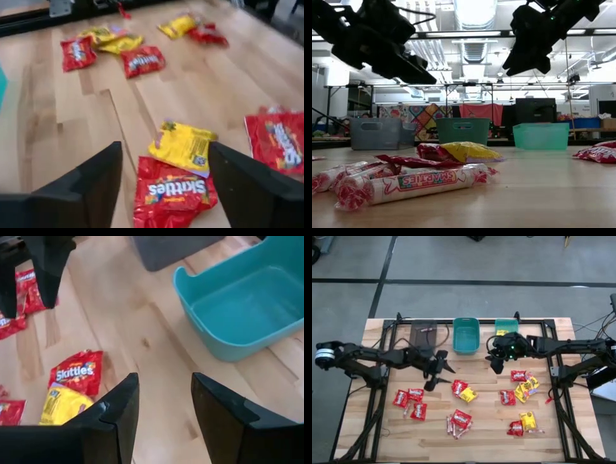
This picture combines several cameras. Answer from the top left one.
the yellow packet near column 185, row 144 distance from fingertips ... 136 millimetres
